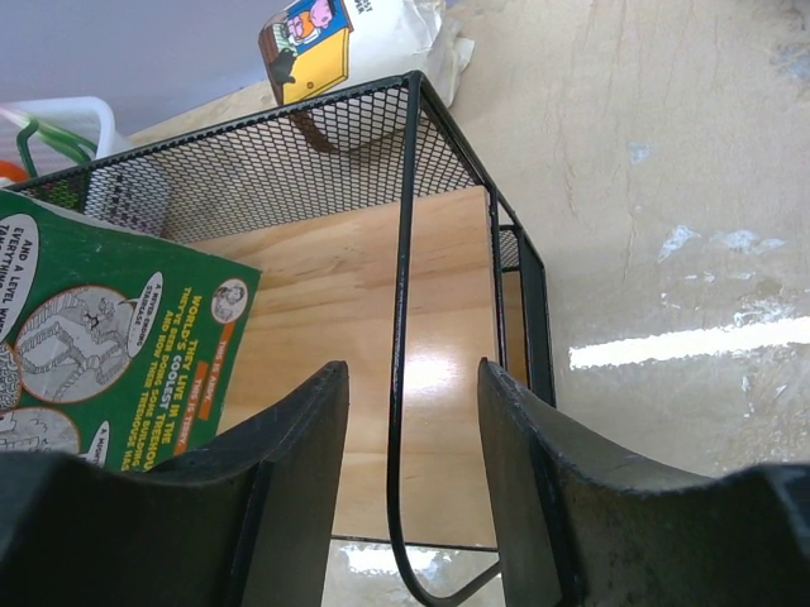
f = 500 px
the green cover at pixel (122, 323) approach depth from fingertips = 4 centimetres
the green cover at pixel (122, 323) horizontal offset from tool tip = Left: 11 centimetres
